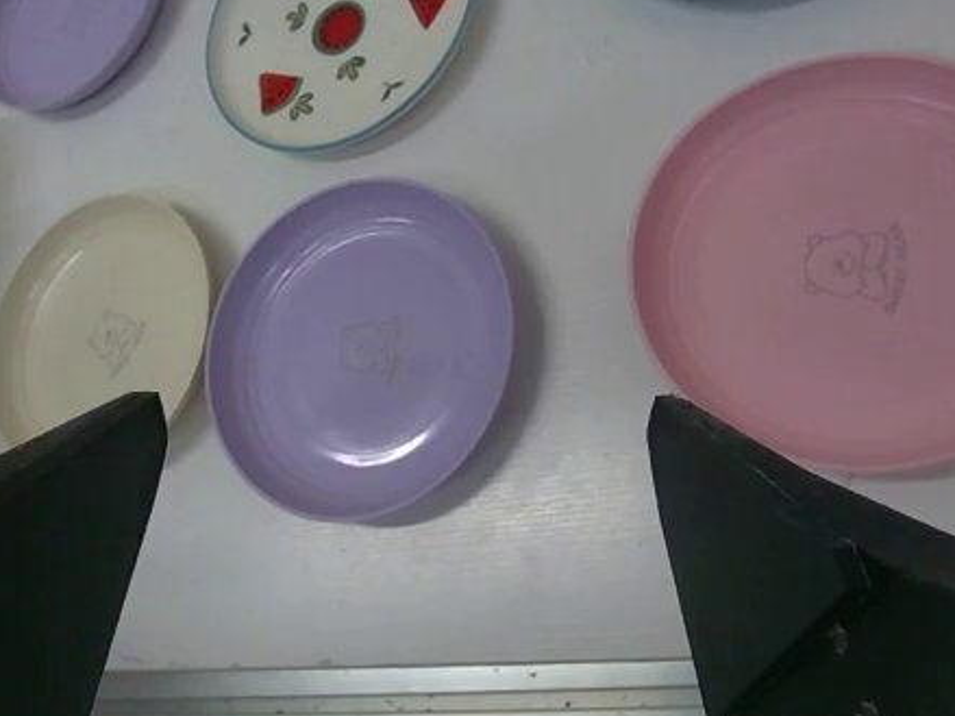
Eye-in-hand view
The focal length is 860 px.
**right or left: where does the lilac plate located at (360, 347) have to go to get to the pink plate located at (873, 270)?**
Right

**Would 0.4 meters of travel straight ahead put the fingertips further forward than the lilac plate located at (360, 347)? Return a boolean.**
True

